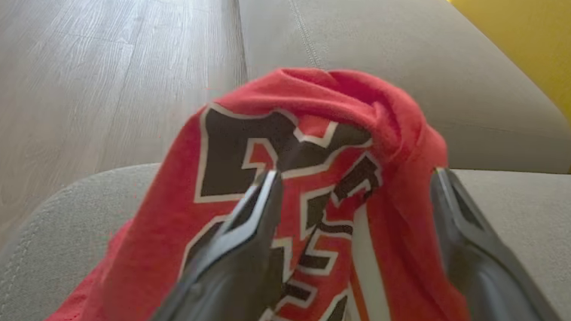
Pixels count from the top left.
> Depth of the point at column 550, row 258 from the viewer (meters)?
That's 0.341 m.
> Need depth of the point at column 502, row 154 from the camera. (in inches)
About 22.3 in.
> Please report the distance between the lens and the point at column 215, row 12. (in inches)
Somewhere near 52.1 in.
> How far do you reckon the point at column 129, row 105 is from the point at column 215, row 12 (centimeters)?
Estimated: 58.7 cm.
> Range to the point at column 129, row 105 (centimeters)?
Roughly 89.5 cm from the viewpoint.
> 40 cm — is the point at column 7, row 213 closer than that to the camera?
Nope.
